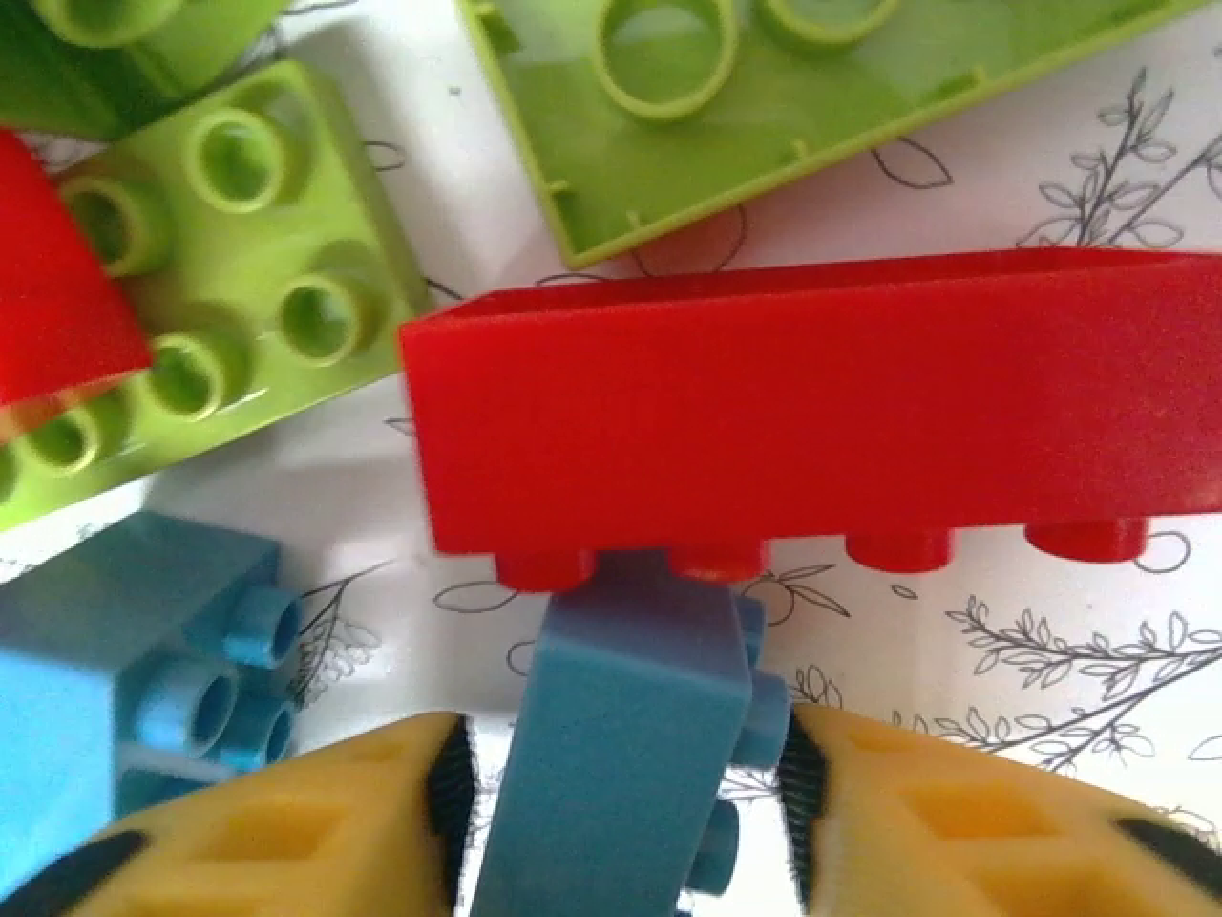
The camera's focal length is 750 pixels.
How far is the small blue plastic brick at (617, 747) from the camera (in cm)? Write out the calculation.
Real span ≈ 2.0 cm
Endpoints: (517, 722), (722, 774)
Apparent span = sqrt((722 - 517)^2 + (774 - 722)^2) = 211 px
Depth = focal length * real span / apparent span = 750 * 2.0 / 211 = 7.1 cm
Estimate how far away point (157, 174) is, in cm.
7.3
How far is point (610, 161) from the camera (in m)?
0.07
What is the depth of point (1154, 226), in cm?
7.9
